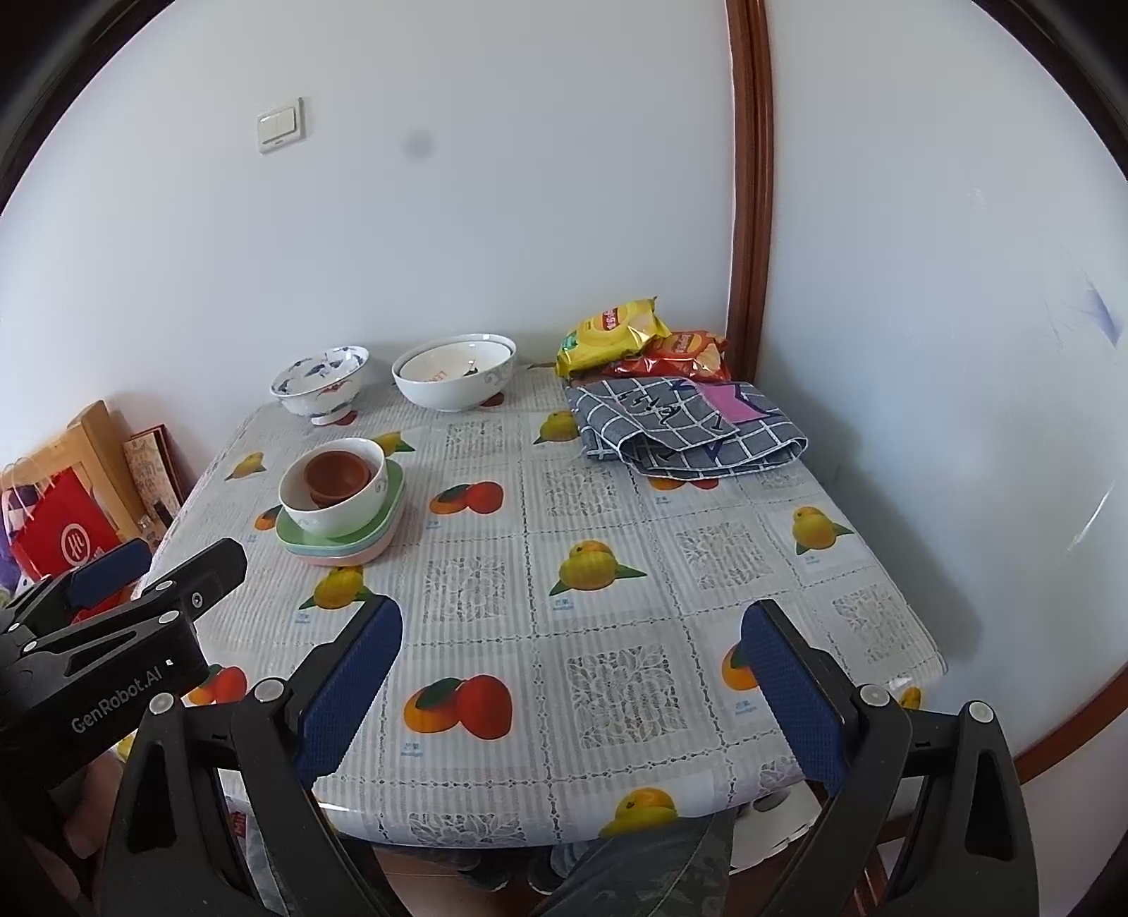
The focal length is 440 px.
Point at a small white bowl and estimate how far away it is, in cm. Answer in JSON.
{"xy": [452, 383], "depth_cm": 56.9}
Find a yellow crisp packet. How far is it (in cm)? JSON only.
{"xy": [624, 329], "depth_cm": 62.9}
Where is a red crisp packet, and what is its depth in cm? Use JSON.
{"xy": [691, 355], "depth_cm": 62.7}
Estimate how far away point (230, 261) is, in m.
0.55
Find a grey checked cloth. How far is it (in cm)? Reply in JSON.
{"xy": [675, 428], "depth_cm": 52.8}
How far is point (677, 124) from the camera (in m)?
0.56
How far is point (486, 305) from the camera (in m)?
0.71
